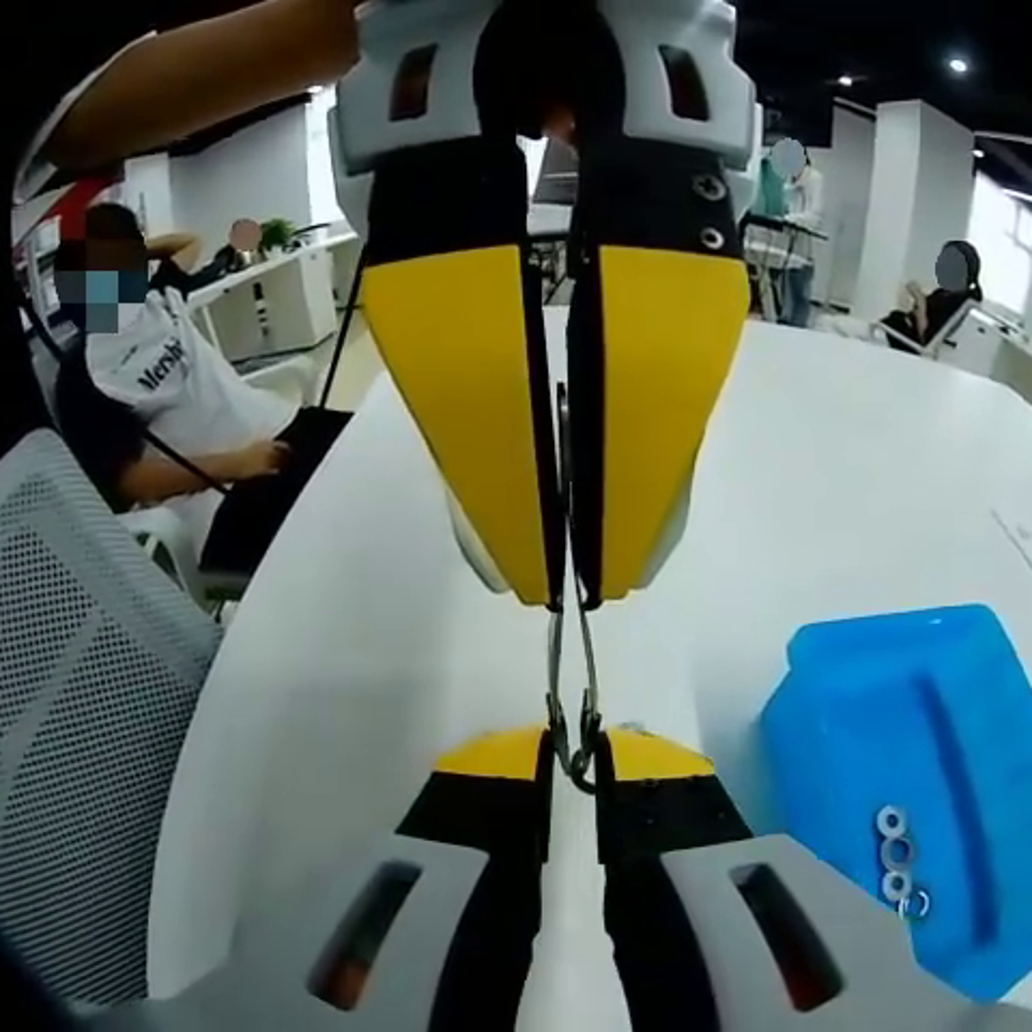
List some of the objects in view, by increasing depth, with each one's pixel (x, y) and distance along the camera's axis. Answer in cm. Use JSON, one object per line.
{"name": "metal washer", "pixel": [891, 822], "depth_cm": 12.4}
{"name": "green potted plant", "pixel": [278, 233], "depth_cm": 234.4}
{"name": "white desk", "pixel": [299, 284], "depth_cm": 241.3}

